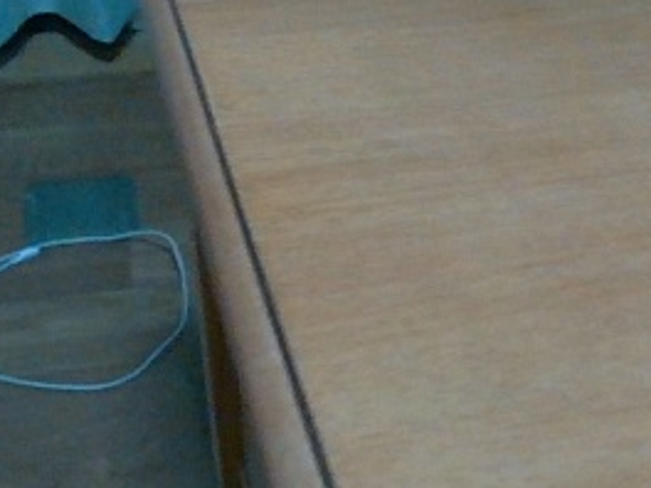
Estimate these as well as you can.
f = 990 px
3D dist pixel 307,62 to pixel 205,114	49 mm
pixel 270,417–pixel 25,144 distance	1145 mm
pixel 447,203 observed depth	302 mm
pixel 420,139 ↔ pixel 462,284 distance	76 mm
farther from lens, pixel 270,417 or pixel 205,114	Pixel 205,114
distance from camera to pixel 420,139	330 mm
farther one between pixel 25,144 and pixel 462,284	Pixel 25,144
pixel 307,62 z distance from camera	372 mm
